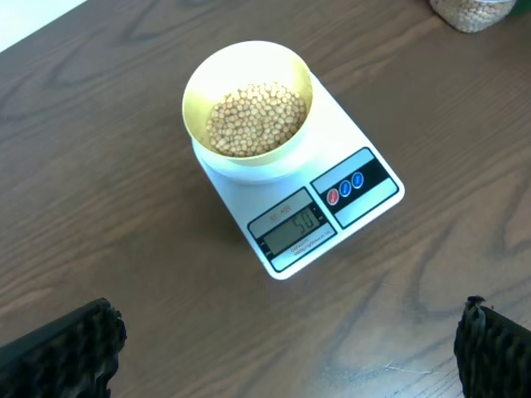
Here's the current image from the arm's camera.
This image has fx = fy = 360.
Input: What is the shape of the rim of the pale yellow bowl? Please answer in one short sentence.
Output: The rim of the bowl is round.
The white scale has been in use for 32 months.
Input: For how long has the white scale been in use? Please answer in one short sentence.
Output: The white scale has been in use for 32 months.
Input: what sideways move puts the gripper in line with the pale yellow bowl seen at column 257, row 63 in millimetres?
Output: 34mm to the left
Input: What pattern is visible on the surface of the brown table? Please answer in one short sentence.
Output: The table surface has a wood grain pattern.
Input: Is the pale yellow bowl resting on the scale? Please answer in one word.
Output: Yes
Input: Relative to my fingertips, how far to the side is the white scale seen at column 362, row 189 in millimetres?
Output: 66mm to the right
